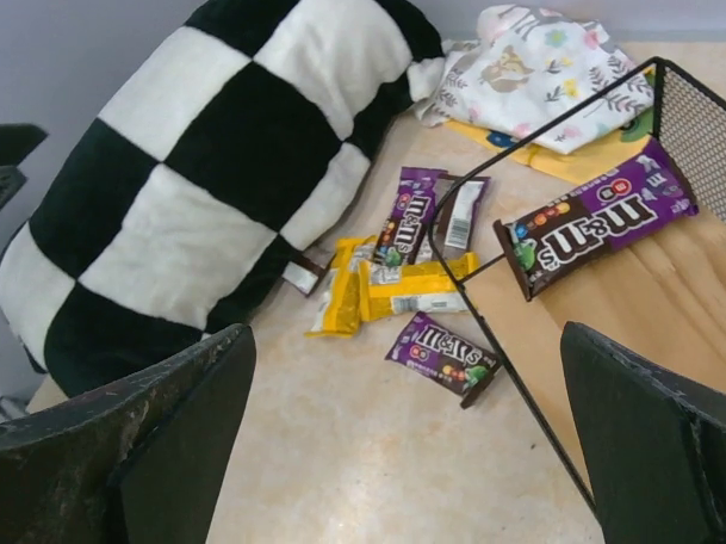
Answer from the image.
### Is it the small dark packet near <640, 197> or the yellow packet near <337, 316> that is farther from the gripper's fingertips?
yellow packet

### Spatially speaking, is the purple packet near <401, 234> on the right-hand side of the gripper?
No.

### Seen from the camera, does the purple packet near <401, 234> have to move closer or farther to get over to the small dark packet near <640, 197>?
closer

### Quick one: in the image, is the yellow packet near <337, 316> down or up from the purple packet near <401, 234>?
down

